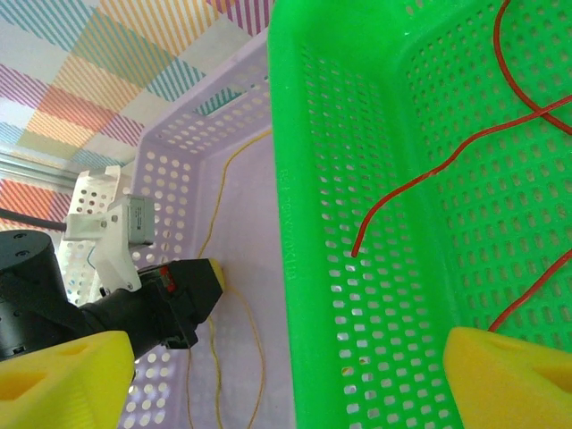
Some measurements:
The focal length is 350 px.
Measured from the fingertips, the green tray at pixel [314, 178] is 0.106 meters away.
